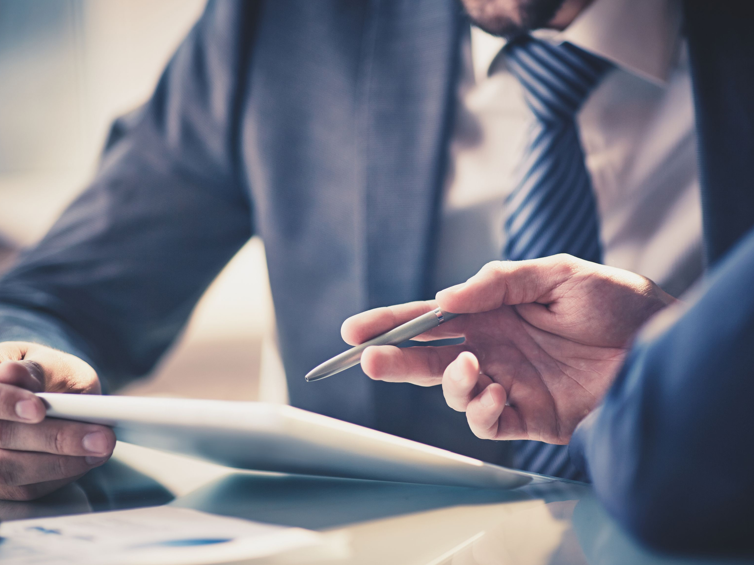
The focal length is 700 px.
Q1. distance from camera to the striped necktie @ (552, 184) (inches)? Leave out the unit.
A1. 18.0

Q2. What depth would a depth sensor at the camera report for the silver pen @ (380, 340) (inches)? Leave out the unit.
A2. 12.3

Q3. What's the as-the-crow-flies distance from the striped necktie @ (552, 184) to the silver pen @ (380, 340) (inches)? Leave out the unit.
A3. 8.0

